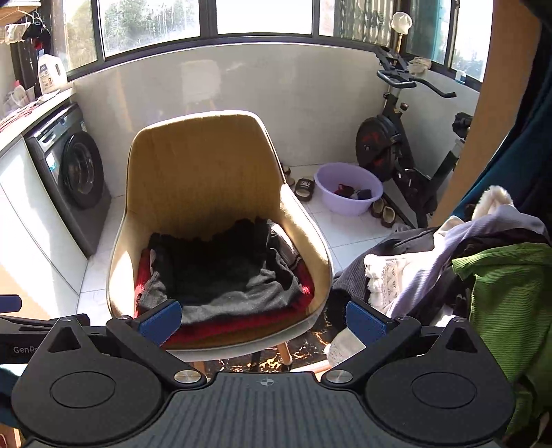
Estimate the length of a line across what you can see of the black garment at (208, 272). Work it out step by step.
Real size: about 33.2 cm
Endpoints: (146, 283), (283, 261)
Size in the image = sqrt((283 - 146)^2 + (283 - 261)^2) = 139 px
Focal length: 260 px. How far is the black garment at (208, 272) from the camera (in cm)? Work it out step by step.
Depth = focal length * real size / size in the image = 260 * 33.2 / 139 = 62.1 cm
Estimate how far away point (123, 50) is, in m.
1.124
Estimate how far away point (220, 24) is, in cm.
119.6
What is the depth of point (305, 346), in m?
0.992
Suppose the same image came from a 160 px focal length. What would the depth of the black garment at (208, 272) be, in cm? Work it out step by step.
Depth = focal length * real size / size in the image = 160 * 33.2 / 139 = 38.2 cm
